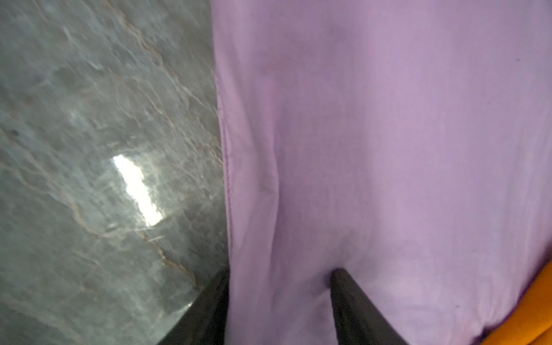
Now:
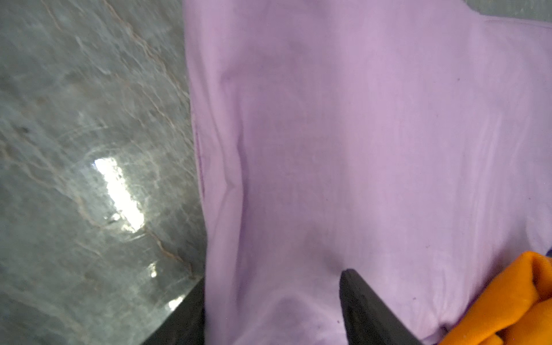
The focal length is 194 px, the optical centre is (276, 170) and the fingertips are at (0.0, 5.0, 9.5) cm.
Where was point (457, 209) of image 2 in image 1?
[507, 209]
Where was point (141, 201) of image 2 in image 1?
[140, 207]
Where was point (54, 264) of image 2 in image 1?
[52, 274]
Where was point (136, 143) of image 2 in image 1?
[132, 144]
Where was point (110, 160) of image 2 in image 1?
[106, 163]
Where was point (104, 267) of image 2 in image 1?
[103, 277]
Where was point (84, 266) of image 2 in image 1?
[83, 275]
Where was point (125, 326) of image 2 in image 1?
[127, 337]
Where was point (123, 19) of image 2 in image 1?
[114, 7]
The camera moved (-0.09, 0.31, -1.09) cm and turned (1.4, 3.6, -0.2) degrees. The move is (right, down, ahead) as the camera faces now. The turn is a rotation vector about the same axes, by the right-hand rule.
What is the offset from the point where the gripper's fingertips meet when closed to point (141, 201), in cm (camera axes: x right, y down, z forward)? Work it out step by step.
Same point in image 1: (140, 207)
Lens distortion: small
Without the rotation = (140, 207) rotated by (-1.4, -3.6, 0.2) degrees = (120, 213)
Disparity in x = 120 − 141 = -21 px
Pixels from centre = 120 − 276 = -156 px
Depth = (focal length × move right − pixels from centre × move ahead) / disparity = (194 × (-0.09) − (-156) × (-1.09)) / (-21) = (-17.46 − 170.04) / (-21) = -187.5 / (-21) = 8.9 cm
Right of the camera = (x − centre x) × depth / focal length = (141 − 276) × 8.9 / 194 = -6.2 cm
Down from the camera = (y − centre y) × depth / focal length = (201 − 170) × 8.9 / 194 = 1.4 cm
Offset = (right, down, depth) − fingertips = (-6.2, 1.4, 8.9) − (0.0, 5.0, 9.5) = (-6.2, -3.6, -0.6) cm
Between the fingers? no
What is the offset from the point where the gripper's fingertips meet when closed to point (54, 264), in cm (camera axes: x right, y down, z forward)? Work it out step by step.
Same point in image 1: (52, 274)
Lens distortion: small
Without the rotation = (52, 274) rotated by (-1.4, -3.6, 0.2) degrees = (17, 288)
Disparity in x = 17 − 54 = -37 px
Pixels from centre = 17 − 276 = -259 px
Depth = (focal length × move right − pixels from centre × move ahead) / disparity = (194 × (-0.09) − (-259) × (-1.09)) / (-37) = (-17.46 − 282.31) / (-37) = -299.77 / (-37) = 8.1 cm
Right of the camera ≈ -9.4 cm
Down from the camera ≈ 3.7 cm
Offset = (right, down, depth) − fingertips = (-9.4, 3.7, 8.1) − (0.0, 5.0, 9.5) = (-9.4, -1.3, -1.4) cm
Between the fingers? no
